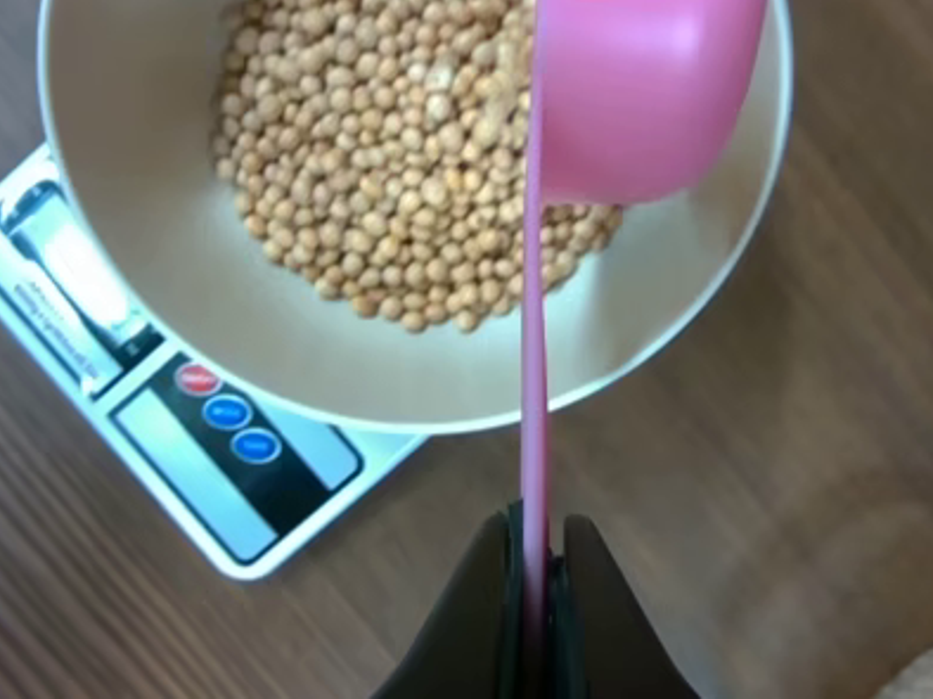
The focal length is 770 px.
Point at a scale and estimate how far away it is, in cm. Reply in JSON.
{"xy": [254, 472], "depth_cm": 24.8}
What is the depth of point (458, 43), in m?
0.214
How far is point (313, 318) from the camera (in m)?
0.211
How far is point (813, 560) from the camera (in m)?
0.281
